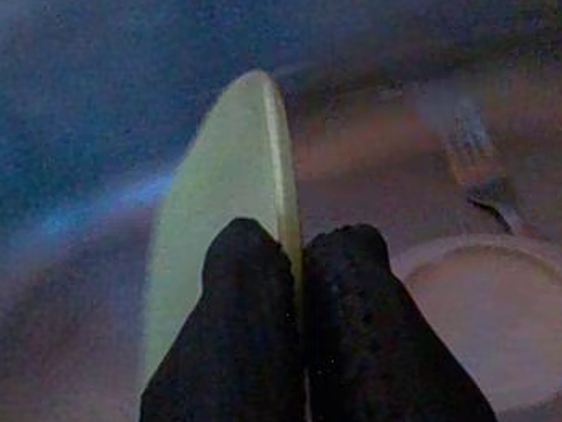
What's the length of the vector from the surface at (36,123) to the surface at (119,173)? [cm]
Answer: ~5.8 centimetres
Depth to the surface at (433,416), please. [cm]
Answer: ~6.3 centimetres
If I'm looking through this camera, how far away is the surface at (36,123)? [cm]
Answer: ~35.8 centimetres
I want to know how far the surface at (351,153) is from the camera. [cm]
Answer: ~37.4 centimetres
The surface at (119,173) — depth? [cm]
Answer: ~39.0 centimetres
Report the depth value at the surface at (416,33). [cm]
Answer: ~33.9 centimetres
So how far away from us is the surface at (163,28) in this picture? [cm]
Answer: ~32.8 centimetres
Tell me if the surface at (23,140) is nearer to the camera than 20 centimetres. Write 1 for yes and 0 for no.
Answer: 0
